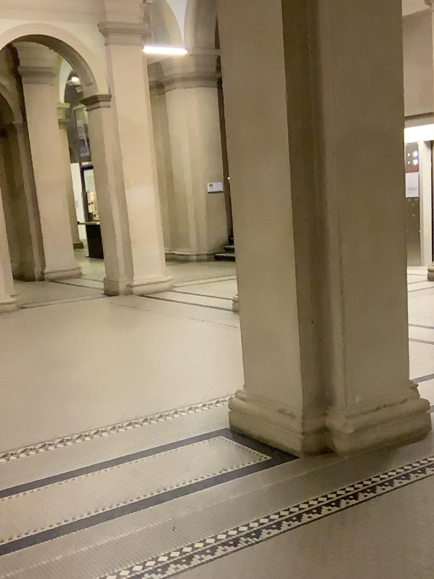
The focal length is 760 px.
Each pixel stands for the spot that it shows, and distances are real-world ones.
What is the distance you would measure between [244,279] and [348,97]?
125 cm

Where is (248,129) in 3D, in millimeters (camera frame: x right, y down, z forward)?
(187, -937, 4527)

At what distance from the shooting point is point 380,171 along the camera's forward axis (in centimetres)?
443

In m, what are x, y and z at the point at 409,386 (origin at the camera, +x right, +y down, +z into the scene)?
(1.23, 0.62, 4.77)

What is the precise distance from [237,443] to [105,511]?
3.89 ft

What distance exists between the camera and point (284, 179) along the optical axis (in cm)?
449

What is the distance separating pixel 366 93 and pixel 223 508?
7.97 ft

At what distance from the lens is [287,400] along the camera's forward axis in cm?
455

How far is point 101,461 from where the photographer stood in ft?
15.3

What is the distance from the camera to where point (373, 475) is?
13.2ft

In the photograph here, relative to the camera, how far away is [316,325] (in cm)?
450

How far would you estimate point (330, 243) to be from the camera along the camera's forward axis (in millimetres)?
4425

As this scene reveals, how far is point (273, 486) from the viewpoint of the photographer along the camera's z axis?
4.03 m

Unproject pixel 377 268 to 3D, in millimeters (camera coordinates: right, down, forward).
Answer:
(946, -123, 4473)

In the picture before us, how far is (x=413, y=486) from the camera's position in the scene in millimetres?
3837
